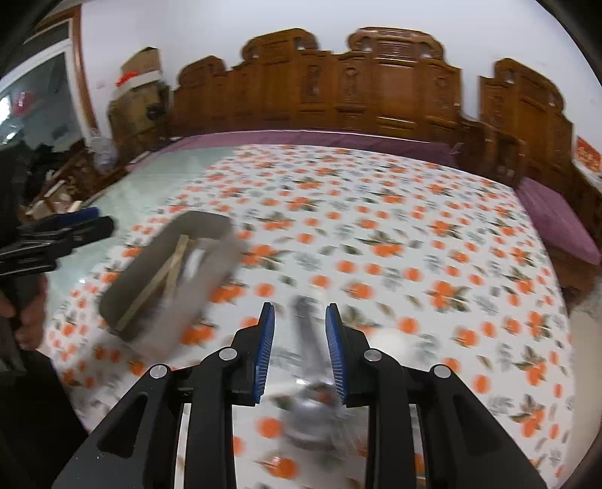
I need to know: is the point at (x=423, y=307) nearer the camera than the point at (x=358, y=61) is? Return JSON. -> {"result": true}
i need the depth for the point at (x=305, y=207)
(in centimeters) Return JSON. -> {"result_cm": 39.5}
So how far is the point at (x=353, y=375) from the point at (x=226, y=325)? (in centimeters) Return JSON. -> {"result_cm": 20.5}
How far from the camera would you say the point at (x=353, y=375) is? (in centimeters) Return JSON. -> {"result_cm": 6.8}
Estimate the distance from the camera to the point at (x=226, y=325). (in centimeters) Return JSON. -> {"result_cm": 24.3}
